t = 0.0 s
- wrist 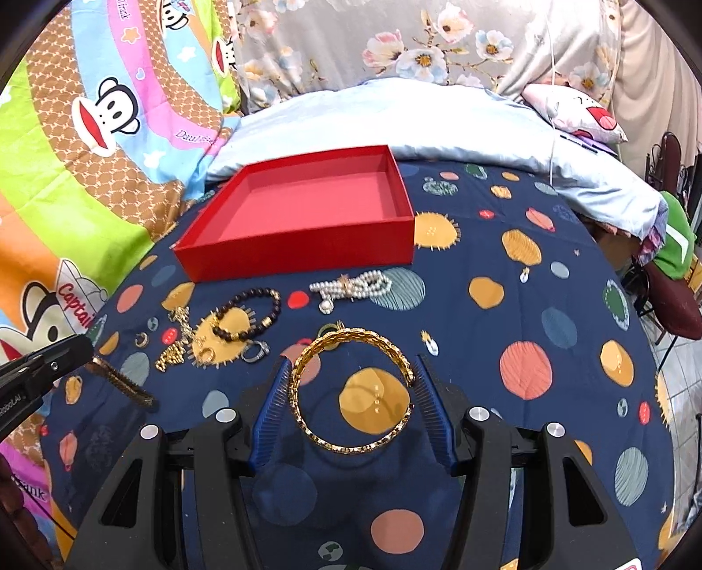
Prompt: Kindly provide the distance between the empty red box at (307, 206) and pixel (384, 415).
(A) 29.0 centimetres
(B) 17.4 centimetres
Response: A

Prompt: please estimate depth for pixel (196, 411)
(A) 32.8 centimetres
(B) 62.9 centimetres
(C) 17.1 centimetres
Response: C

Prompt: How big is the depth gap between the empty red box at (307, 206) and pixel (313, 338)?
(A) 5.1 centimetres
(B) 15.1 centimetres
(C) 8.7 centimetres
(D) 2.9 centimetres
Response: B

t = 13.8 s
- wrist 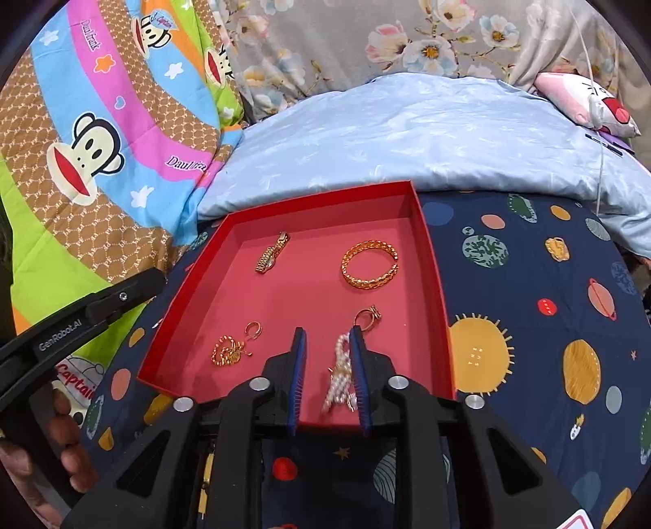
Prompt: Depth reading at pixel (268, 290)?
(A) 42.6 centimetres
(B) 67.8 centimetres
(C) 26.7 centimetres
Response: C

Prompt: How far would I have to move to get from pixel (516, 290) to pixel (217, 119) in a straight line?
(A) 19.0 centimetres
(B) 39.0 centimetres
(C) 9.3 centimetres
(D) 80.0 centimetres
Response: D

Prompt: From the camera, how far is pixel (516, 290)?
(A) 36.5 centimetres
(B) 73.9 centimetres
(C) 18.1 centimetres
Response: C

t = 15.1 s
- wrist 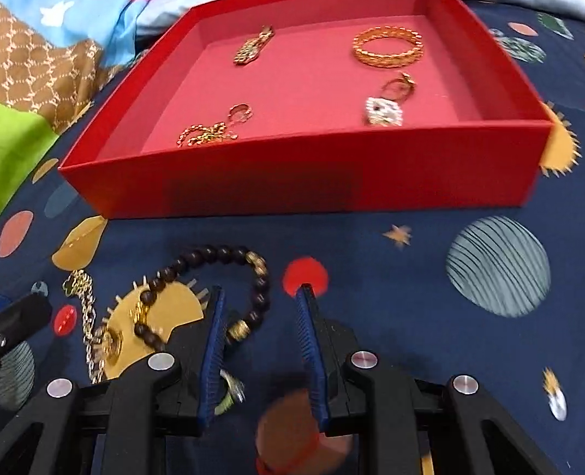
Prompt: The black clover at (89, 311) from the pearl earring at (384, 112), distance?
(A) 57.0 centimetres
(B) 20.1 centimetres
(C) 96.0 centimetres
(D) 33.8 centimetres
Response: B

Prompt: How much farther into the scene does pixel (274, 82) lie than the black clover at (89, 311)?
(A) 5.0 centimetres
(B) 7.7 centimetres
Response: B

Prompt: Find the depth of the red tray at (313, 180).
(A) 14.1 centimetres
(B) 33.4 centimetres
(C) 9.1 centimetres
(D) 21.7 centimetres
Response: A

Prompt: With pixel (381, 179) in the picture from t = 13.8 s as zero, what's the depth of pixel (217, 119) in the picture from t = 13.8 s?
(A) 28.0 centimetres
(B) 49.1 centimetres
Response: A

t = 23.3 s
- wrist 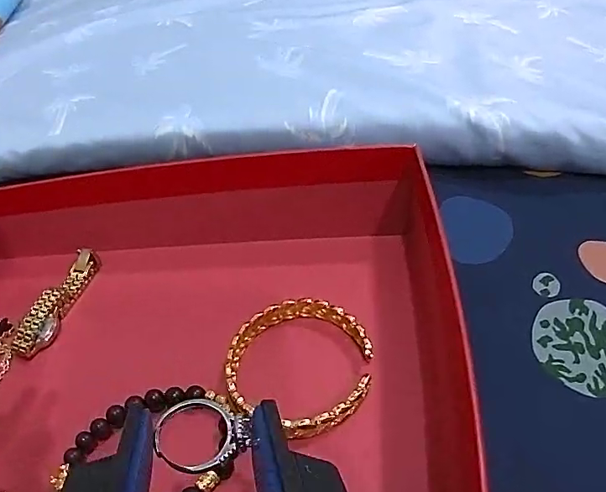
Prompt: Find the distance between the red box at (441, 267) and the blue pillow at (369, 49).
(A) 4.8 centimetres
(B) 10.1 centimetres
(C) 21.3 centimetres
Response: C

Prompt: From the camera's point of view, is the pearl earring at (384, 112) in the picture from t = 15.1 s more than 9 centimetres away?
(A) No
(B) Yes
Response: B

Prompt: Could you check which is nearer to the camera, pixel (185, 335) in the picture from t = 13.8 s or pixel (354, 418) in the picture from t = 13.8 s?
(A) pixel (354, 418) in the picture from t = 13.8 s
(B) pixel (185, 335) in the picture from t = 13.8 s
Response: A

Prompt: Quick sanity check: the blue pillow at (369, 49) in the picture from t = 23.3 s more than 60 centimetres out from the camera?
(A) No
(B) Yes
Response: A

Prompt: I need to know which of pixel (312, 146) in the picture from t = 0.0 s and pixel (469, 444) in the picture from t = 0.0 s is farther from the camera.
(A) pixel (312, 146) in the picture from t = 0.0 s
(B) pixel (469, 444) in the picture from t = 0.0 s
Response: A

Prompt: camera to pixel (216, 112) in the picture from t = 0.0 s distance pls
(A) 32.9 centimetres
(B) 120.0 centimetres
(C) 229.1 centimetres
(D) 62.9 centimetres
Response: D

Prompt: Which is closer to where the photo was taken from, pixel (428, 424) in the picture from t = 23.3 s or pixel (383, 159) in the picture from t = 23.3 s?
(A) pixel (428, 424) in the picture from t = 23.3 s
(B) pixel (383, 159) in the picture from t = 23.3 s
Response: A

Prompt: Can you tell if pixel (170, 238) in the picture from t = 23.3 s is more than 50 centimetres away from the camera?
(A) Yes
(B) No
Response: B

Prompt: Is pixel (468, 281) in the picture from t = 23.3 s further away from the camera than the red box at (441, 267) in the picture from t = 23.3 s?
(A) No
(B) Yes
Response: B

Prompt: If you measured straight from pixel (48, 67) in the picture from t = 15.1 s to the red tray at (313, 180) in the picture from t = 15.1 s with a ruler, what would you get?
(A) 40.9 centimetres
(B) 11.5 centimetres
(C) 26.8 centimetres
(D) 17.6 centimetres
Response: A

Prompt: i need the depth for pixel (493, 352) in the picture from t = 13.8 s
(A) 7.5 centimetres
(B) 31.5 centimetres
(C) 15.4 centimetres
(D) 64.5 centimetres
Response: C

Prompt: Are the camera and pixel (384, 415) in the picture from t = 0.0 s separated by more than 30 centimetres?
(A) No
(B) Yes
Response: A

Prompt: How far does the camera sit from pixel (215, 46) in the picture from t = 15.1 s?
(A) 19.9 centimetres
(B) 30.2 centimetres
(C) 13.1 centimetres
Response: B

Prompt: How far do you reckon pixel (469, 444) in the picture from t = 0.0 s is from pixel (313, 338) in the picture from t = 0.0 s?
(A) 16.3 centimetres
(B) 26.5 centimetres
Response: A

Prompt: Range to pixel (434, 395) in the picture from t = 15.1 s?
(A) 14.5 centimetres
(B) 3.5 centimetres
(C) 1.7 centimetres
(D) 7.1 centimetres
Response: D

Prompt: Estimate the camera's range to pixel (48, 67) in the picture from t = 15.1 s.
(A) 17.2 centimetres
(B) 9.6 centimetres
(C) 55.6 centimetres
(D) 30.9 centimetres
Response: D

